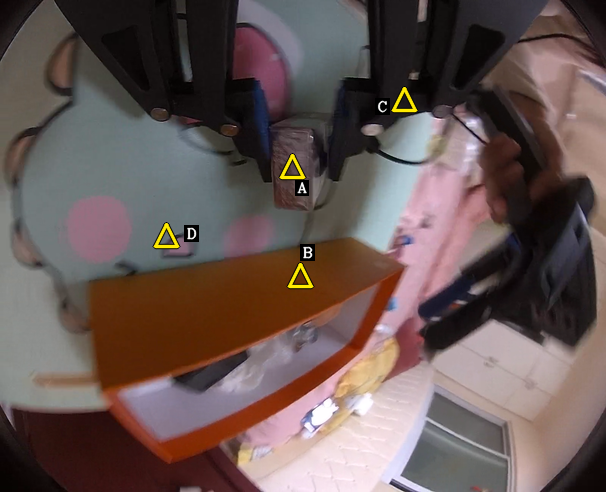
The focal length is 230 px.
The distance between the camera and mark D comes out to 4 in.
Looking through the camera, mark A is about 4 in away.
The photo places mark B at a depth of 5 in.
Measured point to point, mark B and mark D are 3 in apart.
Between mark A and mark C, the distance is 2 in.
